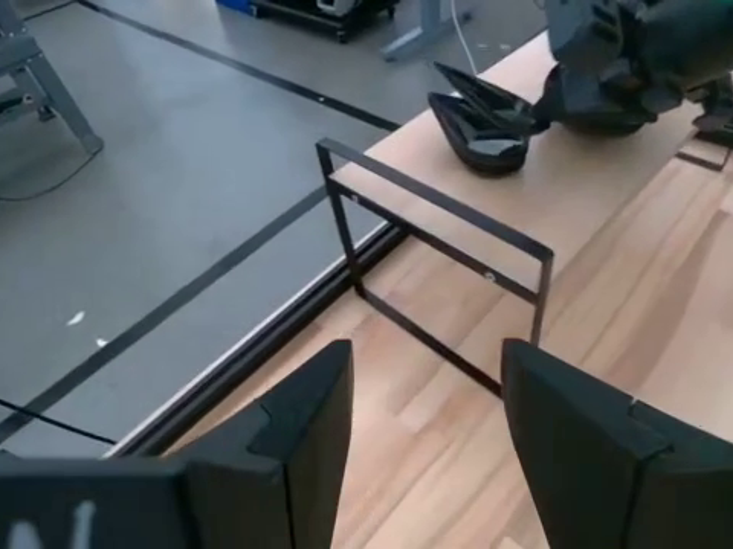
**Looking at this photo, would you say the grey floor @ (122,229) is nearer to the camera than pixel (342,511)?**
no

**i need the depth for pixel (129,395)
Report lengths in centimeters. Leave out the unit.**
145.2

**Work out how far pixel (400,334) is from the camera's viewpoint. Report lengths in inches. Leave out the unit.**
18.4

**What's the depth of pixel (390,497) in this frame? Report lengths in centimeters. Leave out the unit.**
37.1

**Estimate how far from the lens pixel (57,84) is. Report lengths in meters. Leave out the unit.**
2.189

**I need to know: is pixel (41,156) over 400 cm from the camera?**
no

